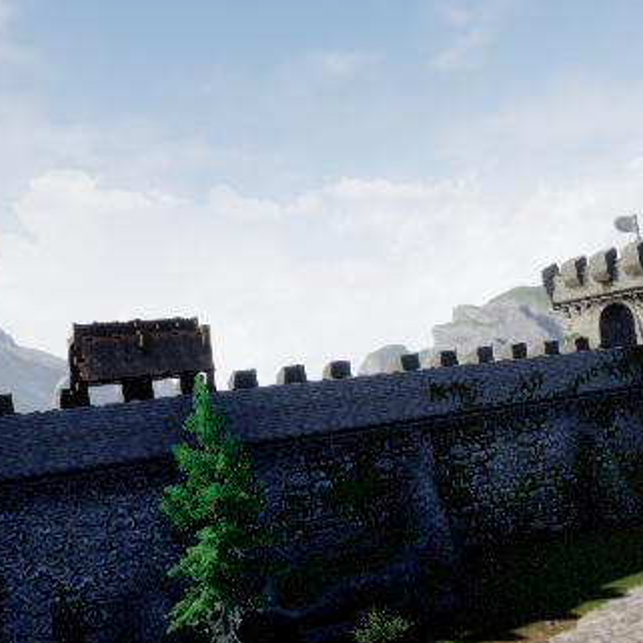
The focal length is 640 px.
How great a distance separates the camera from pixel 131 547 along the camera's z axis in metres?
27.7

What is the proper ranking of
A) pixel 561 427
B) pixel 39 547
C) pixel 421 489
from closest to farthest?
pixel 39 547, pixel 421 489, pixel 561 427

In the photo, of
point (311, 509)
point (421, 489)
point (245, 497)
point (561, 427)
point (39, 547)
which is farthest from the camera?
point (561, 427)

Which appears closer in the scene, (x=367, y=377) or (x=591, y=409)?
(x=367, y=377)

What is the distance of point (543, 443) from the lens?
3931 centimetres

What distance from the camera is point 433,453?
3560 centimetres

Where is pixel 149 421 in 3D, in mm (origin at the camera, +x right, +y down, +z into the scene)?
(-7744, 4529, 28302)

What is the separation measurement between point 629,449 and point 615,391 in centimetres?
395

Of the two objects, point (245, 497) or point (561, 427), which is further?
point (561, 427)

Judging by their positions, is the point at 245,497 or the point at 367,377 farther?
the point at 367,377

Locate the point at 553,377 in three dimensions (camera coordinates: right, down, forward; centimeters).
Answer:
(1404, 348, 3972)

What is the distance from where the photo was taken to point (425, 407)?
35136 mm

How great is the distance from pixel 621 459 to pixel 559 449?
537 cm

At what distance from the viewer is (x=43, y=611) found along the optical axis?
25797 millimetres

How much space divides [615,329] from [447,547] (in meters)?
24.1

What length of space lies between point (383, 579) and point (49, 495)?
1440cm

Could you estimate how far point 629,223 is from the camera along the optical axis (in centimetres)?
5460

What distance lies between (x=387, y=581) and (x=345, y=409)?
8959 mm

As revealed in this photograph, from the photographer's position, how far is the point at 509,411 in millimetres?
38000

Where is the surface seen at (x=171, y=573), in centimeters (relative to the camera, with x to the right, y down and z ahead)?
(-482, 809, 2023)

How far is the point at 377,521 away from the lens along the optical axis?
3343cm

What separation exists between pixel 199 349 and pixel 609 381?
2676 cm

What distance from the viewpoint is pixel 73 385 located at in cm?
3043
